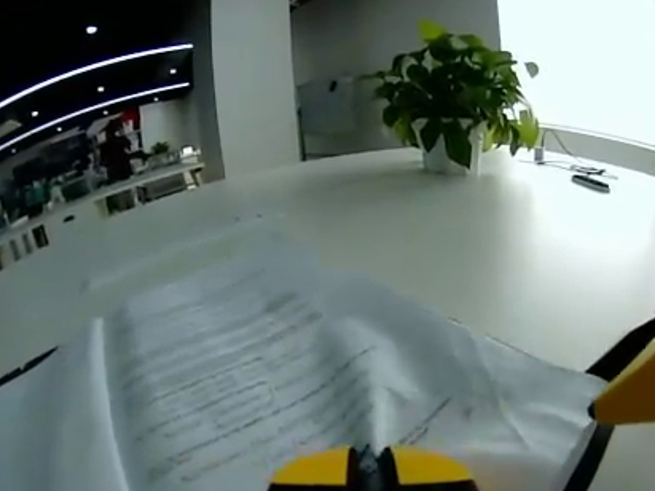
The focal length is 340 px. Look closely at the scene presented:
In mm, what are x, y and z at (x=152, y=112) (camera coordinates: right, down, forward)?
(-3444, -2692, 5571)

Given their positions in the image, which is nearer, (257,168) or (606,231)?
(606,231)

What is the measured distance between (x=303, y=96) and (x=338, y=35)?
30.96 inches

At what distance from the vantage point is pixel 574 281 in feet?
0.735

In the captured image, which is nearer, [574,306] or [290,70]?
[574,306]

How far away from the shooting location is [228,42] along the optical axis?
235.0 cm

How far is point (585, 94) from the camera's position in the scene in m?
1.536

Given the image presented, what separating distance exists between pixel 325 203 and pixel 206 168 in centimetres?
272.7

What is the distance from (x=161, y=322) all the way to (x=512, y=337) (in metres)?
0.235

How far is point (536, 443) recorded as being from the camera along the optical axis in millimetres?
93

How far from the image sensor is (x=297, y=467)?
0.088 m

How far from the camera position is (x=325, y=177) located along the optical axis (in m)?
0.766

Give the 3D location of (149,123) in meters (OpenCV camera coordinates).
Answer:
(-3.489, -2.468, 5.589)

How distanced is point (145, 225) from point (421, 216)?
0.509 metres

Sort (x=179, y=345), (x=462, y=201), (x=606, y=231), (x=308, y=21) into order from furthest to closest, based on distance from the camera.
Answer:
(x=308, y=21), (x=462, y=201), (x=606, y=231), (x=179, y=345)

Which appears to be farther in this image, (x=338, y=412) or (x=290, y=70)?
(x=290, y=70)

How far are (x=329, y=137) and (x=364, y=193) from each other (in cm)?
310.8

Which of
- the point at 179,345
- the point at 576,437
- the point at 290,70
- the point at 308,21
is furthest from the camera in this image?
the point at 308,21

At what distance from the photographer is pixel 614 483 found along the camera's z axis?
0.070 m

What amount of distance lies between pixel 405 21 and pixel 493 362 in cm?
315.7

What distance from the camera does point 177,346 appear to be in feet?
0.616

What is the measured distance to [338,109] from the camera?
3.167 metres

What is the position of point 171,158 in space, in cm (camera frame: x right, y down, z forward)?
(-214.3, -124.2, 416.3)
